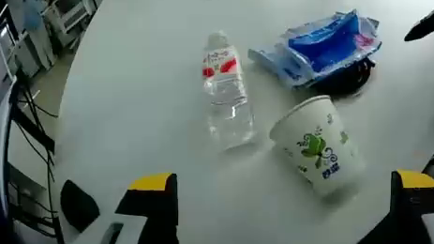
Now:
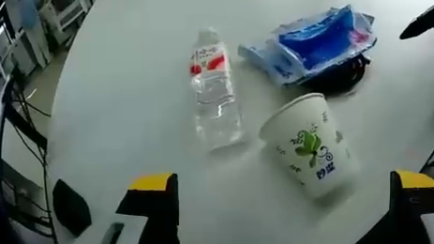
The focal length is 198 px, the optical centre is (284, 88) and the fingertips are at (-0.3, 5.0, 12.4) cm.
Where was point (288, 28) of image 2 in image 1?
[295, 32]
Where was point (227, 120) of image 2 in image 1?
[240, 121]
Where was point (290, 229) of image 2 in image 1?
[297, 226]
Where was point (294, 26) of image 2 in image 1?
[302, 30]
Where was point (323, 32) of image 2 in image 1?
[331, 36]
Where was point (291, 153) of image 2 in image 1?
[298, 154]
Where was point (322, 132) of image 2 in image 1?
[327, 134]
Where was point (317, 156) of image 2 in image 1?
[322, 157]
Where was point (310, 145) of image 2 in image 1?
[315, 147]
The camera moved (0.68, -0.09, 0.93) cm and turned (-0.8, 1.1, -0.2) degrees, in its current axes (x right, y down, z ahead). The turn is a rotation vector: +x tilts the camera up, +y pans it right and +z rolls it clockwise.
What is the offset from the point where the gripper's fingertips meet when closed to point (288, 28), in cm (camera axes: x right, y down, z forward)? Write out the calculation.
In image 1: (295, 32)
Lens distortion: small
Corrected for the turn = (295, 32) rotated by (0.8, -1.1, 0.2) degrees = (291, 29)
Shift in x = 291 - 288 = 3 px, too small to triangulate
Depth ≈ 32.4 cm
Right of the camera ≈ 0.6 cm
Down from the camera ≈ -10.0 cm
From the fingertips = (right, down, depth) - fingertips = (0.6, -10.0, 32.4) - (-0.3, 5.0, 12.4) = (0.9, -15.0, 20.0) cm
Between the fingers? no
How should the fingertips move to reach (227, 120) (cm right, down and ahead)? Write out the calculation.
In image 1: (240, 121)
Lens distortion: small
Corrected for the turn = (240, 121) rotated by (0.8, -1.1, 0.2) degrees = (236, 118)
Shift in x = 236 - 227 = 9 px, too small to triangulate
Depth ≈ 20.1 cm
Right of the camera ≈ -6.1 cm
Down from the camera ≈ 3.4 cm
From the fingertips = (right, down, depth) - fingertips = (-6.1, 3.4, 20.1) - (-0.3, 5.0, 12.4) = (-5.8, -1.6, 7.7) cm
Between the fingers? no
